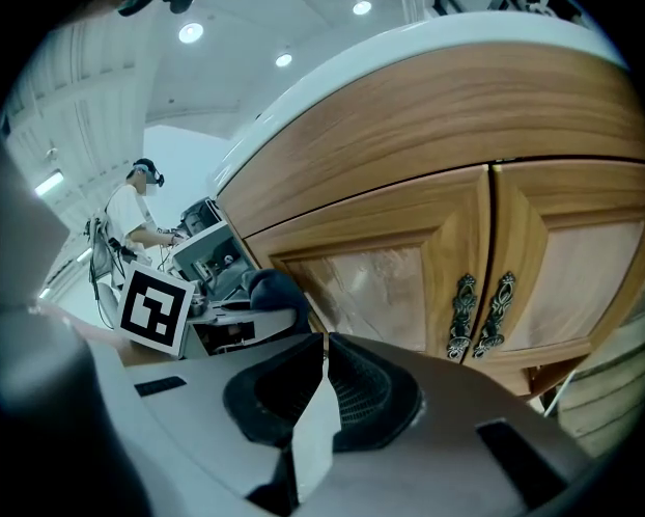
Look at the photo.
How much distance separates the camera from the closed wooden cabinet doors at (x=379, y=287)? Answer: 6 in
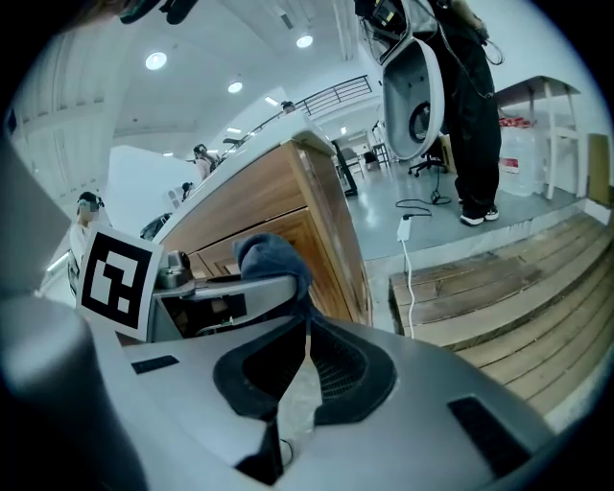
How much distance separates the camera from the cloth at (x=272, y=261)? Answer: 6 in
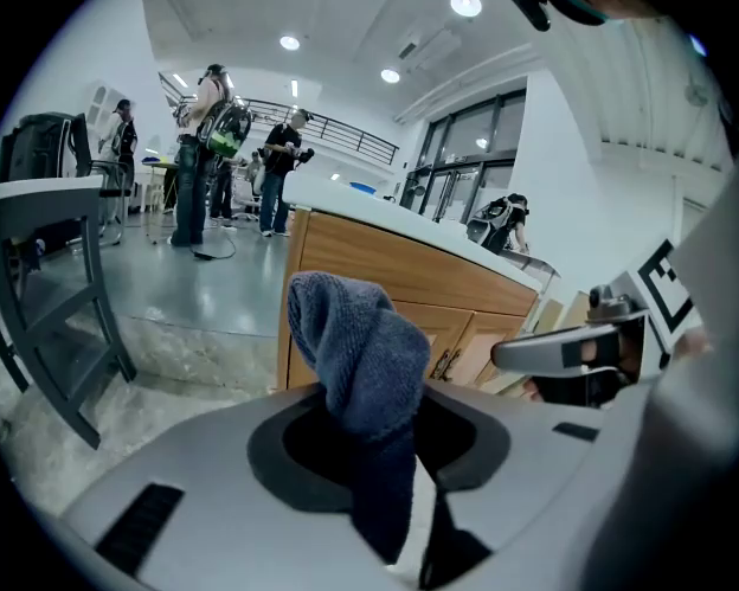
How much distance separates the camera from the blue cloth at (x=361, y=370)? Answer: 3 in
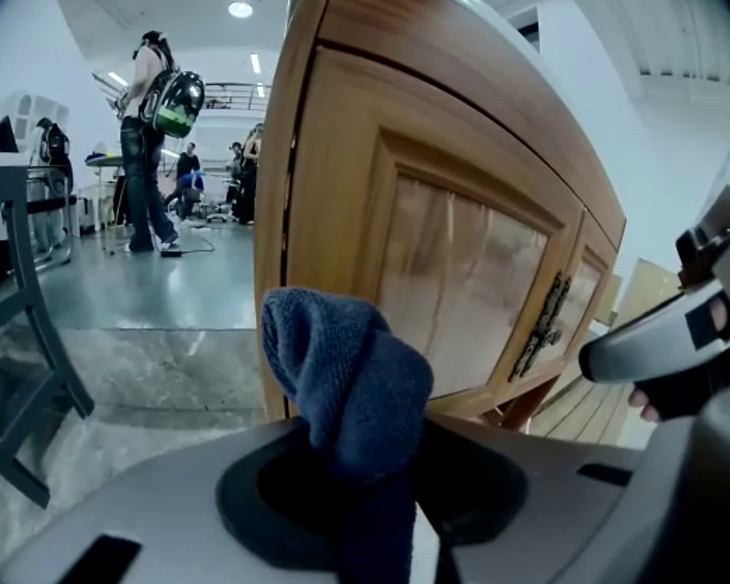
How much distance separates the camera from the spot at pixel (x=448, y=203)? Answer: 5 in
